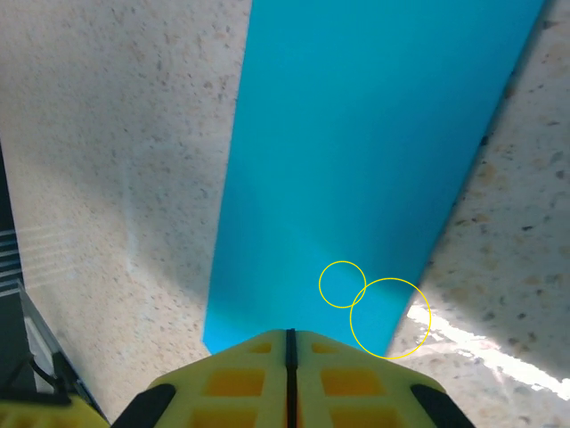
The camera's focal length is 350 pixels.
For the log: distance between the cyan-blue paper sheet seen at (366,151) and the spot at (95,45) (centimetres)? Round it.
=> Straight line: 22 cm.
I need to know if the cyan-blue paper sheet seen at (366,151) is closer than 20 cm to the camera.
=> yep
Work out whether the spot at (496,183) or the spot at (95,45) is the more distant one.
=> Probably the spot at (95,45).
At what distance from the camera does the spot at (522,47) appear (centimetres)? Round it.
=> 8 cm or so.
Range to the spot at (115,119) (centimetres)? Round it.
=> The depth is 23 cm.
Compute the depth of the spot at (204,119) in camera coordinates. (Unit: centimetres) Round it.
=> I'd estimate 16 cm.
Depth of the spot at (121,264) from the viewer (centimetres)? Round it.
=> It's 27 cm away.
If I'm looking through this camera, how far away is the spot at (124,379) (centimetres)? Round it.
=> About 31 cm.
